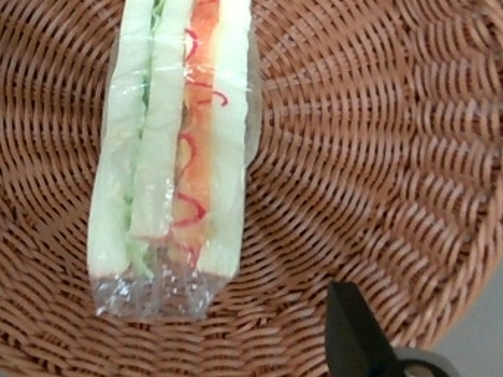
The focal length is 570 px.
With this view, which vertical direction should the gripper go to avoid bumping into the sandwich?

Down.

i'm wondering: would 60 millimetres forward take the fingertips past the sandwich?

Yes.

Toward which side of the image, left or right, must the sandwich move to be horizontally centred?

Right.

